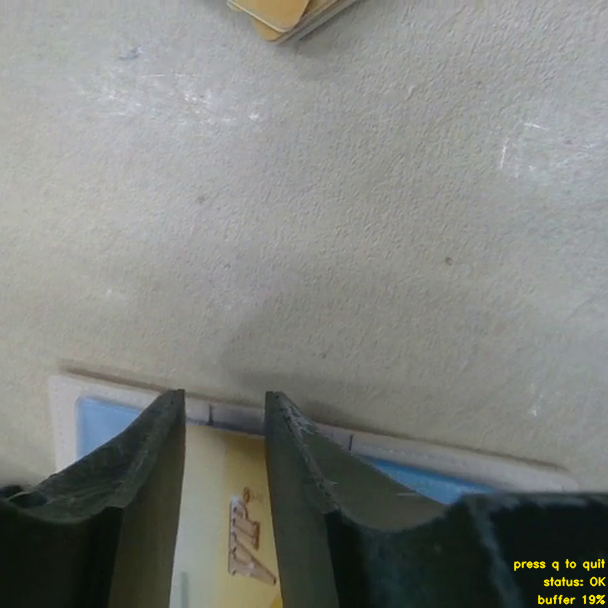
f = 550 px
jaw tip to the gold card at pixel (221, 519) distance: 5 centimetres
